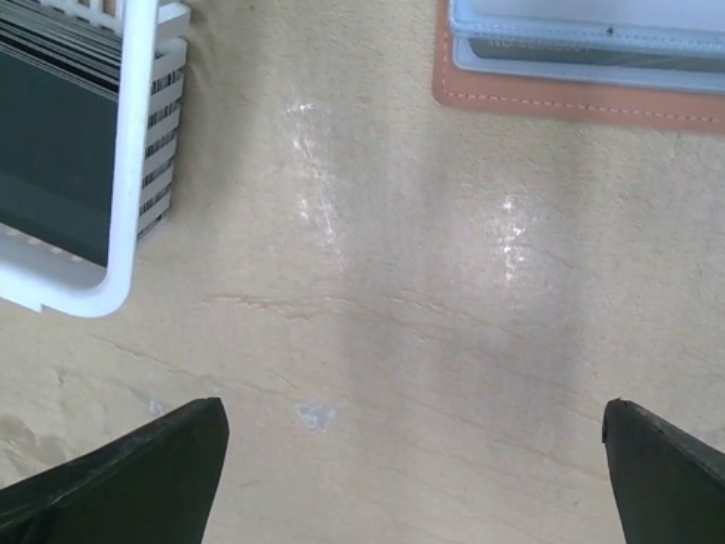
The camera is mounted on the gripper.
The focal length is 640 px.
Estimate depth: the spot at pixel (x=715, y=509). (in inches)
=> About 3.2 inches from the camera.
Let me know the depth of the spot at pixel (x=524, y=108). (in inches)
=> About 7.0 inches.
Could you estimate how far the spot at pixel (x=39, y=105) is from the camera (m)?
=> Its depth is about 0.185 metres.
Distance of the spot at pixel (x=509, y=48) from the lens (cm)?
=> Roughly 16.9 centimetres.
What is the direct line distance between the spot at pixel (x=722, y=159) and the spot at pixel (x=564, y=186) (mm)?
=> My estimate is 44 millimetres.
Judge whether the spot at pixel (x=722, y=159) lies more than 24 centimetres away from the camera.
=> no
